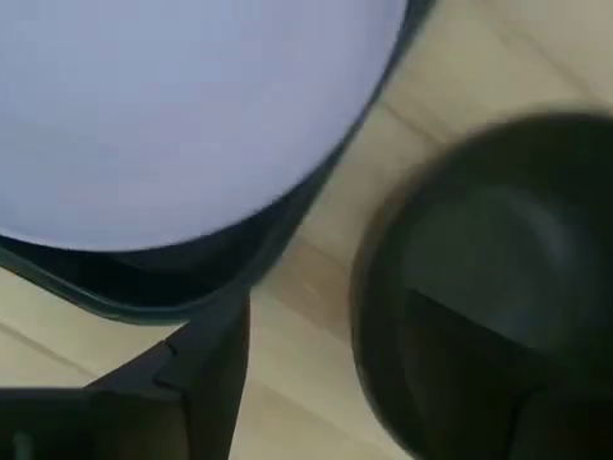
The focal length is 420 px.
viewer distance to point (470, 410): 0.073 m
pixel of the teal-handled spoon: No teal-handled spoon in view
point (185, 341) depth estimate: 0.074 m
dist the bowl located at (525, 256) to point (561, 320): 0.039 m
